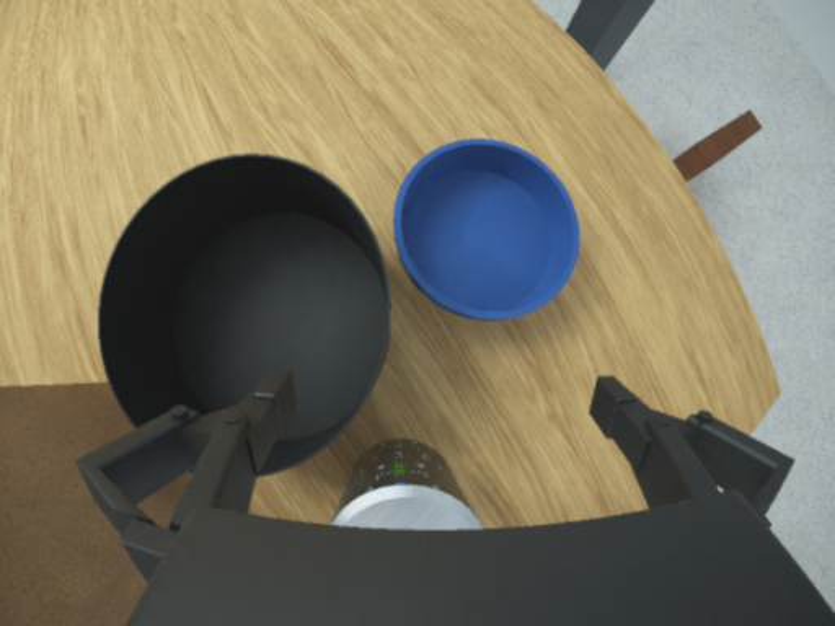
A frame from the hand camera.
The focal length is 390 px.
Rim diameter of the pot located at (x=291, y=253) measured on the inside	17 centimetres
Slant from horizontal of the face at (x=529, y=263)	0°
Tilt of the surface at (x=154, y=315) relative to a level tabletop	89°
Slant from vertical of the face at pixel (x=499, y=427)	90°
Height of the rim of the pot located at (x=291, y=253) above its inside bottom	9 centimetres
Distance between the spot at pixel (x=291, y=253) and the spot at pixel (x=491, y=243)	14 centimetres
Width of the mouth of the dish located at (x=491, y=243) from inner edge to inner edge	12 centimetres
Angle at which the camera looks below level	83°
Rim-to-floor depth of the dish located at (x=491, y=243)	3 centimetres
